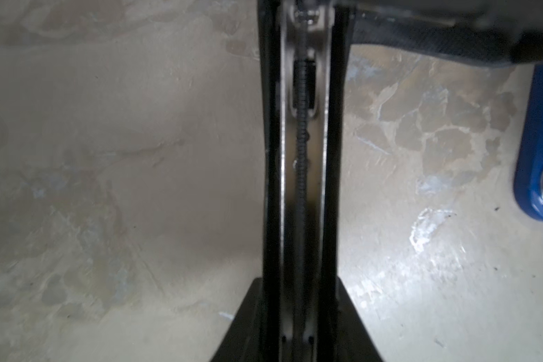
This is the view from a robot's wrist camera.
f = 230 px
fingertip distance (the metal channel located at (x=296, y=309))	28 millimetres
